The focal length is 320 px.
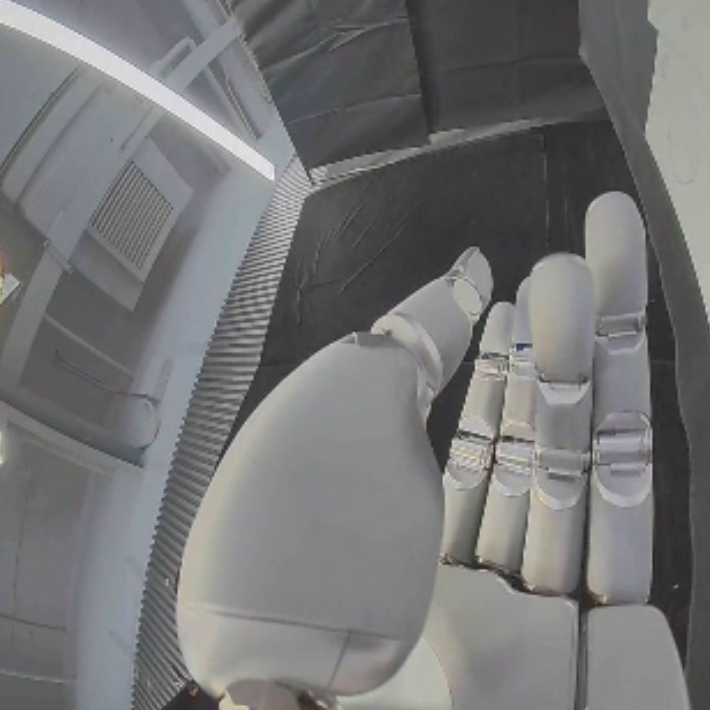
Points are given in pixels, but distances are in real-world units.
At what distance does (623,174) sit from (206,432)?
166.7cm

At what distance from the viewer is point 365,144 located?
1.23 m

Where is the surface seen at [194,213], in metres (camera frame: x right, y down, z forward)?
(-1.161, -0.809, 2.054)

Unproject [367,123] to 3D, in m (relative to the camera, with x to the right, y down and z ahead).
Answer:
(0.027, -0.752, 1.154)

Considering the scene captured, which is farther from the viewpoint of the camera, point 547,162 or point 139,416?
point 139,416

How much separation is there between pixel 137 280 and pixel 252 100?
1.52 meters

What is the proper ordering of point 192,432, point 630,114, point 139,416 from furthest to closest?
point 139,416, point 192,432, point 630,114

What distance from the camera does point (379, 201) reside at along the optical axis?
1.16 metres

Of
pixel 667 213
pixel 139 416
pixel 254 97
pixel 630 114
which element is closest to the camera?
pixel 667 213

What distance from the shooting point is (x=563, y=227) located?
0.73 metres

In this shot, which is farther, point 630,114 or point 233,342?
point 233,342

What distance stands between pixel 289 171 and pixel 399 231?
1037mm

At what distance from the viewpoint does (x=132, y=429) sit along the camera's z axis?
4.936 ft

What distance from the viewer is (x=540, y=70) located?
81.7 cm

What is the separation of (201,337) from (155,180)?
979 mm

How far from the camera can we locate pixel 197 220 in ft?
6.80

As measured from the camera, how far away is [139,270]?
66.92 inches

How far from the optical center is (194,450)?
1190 mm

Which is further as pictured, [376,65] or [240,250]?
[240,250]

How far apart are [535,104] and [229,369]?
1456 mm

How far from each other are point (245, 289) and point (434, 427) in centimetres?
107.4

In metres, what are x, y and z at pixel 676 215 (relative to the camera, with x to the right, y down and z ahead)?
(0.290, -0.115, 0.179)

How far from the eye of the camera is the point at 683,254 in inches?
6.93
